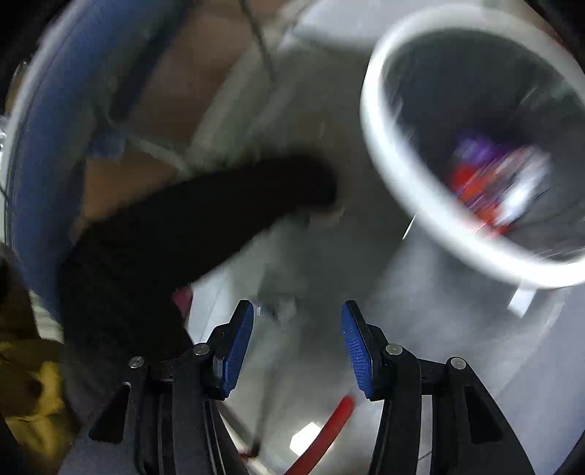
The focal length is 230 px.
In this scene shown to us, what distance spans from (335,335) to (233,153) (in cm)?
60.4

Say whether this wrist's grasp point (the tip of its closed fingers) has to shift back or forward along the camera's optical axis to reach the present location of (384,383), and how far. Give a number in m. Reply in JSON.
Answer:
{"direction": "back", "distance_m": 0.068}

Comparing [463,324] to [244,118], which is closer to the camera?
[463,324]

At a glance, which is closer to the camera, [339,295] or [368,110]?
[368,110]

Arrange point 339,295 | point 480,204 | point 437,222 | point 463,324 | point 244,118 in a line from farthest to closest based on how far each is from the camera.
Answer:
point 244,118, point 339,295, point 463,324, point 480,204, point 437,222

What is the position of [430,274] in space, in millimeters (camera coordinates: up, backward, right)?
(-43, -325, 220)

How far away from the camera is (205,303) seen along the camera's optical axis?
649mm

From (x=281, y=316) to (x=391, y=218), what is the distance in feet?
1.019

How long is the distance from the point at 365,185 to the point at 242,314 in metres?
0.377

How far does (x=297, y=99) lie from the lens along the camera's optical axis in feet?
1.738

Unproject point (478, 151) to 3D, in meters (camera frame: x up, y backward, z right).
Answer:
(0.127, -0.202, 0.238)

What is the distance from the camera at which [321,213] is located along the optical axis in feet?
1.494

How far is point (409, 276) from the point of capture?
1.135ft

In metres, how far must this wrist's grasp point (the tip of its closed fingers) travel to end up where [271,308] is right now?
0.395

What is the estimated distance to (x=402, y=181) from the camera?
0.123m

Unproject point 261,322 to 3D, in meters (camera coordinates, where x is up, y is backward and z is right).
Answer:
(-0.177, -0.521, -0.085)

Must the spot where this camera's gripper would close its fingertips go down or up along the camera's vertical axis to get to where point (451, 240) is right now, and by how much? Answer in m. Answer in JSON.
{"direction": "up", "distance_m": 0.041}

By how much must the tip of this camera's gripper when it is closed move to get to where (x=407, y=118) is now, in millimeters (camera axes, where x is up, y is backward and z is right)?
(152, -29, 97)

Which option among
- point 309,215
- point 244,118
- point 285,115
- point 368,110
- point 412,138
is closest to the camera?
point 368,110

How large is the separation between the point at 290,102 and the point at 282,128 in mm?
92

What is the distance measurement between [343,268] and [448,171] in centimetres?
25.7

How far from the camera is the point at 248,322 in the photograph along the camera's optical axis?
0.101m

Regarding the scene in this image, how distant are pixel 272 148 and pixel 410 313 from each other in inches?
20.15

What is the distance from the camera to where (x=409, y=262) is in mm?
348

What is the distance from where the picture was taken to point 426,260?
33.1 cm

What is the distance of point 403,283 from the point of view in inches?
13.83

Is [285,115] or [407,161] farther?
[285,115]
